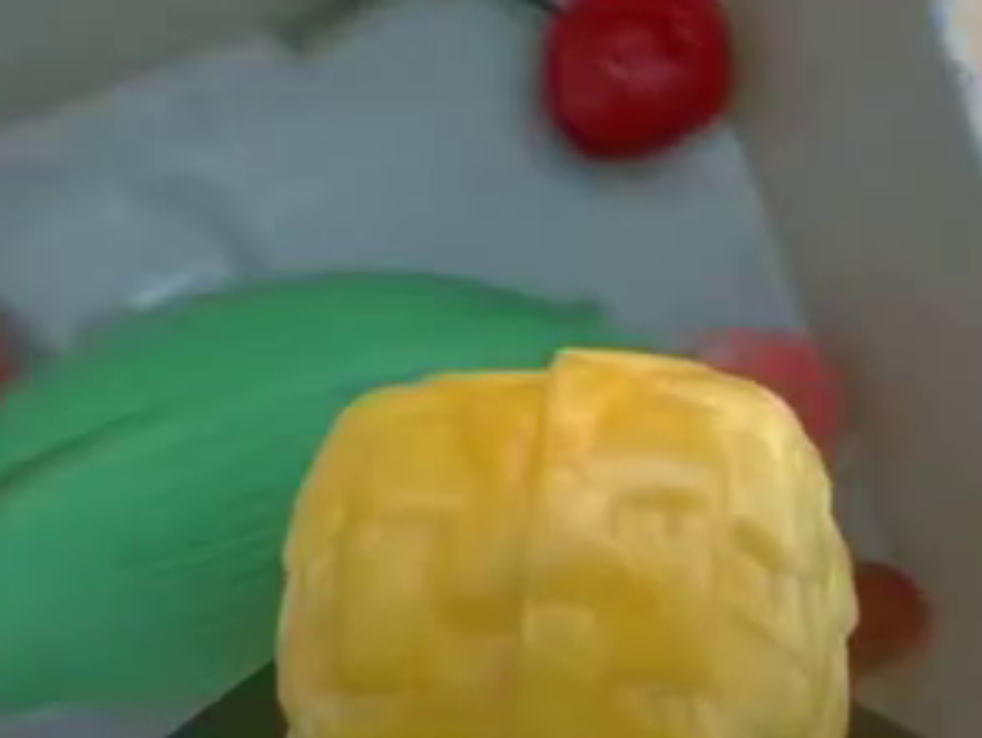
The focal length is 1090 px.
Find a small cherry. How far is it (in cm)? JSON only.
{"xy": [632, 51], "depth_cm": 15.3}
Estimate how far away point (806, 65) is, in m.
0.16
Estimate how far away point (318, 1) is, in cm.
15.9
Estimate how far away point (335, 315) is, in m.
0.14
